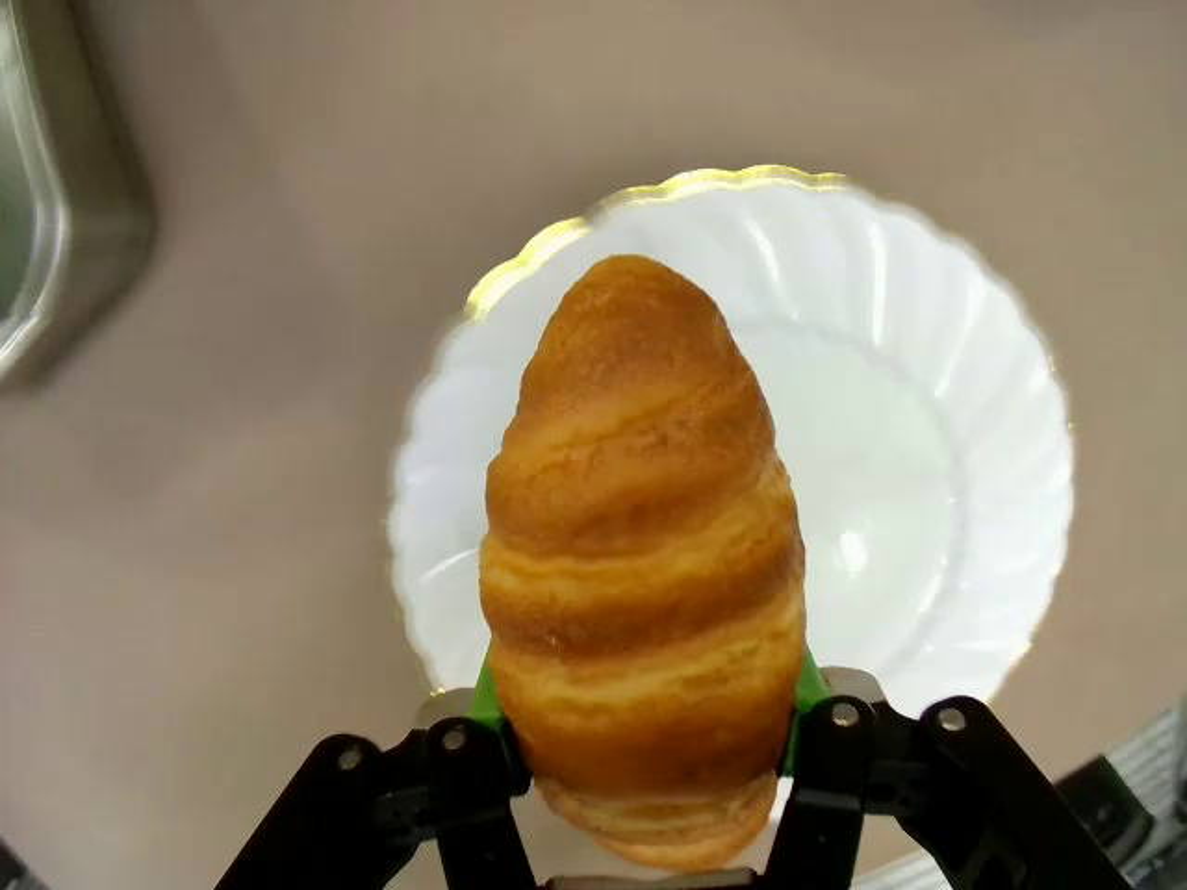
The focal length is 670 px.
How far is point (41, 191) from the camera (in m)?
0.121
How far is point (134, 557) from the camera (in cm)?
22.2
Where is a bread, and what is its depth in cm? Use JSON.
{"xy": [644, 551], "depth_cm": 9.9}
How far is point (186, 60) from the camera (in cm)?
16.1
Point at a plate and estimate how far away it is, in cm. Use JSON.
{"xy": [900, 360], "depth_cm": 18.1}
